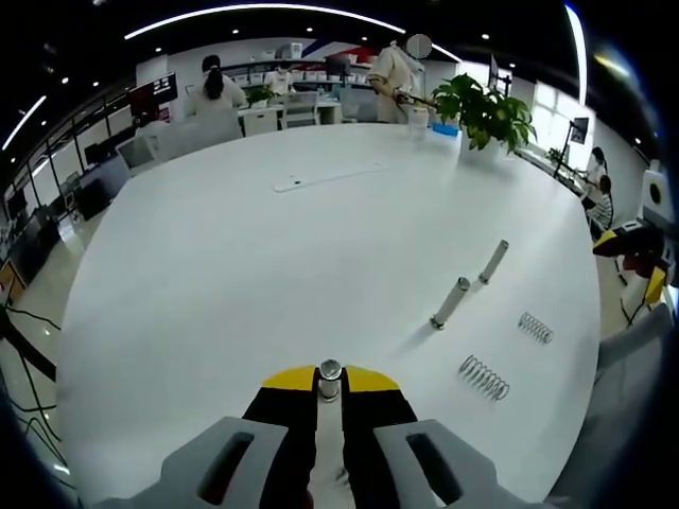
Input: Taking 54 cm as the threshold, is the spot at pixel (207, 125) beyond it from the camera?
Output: Yes.
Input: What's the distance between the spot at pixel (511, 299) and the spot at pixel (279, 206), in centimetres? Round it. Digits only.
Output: 36
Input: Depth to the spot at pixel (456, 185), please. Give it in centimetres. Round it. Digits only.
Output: 45
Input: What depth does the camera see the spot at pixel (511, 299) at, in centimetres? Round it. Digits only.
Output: 21
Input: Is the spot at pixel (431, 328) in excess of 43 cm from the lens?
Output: No.
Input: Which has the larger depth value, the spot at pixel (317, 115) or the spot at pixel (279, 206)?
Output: spot at pixel (317, 115)
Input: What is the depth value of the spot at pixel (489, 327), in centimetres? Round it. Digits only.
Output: 19
